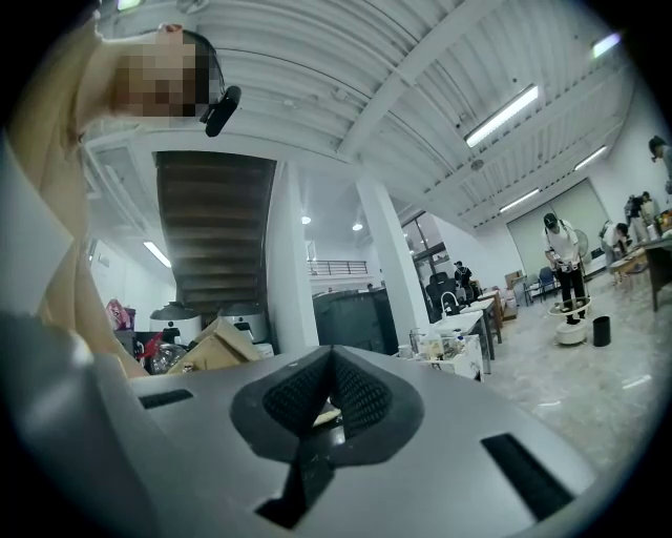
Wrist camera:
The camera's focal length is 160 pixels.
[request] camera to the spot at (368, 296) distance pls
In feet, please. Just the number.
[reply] 4.7
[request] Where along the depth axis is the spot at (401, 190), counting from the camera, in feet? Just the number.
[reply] 7.6
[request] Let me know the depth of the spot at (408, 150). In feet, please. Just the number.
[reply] 5.8
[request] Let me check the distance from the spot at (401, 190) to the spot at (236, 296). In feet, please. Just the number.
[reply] 10.6
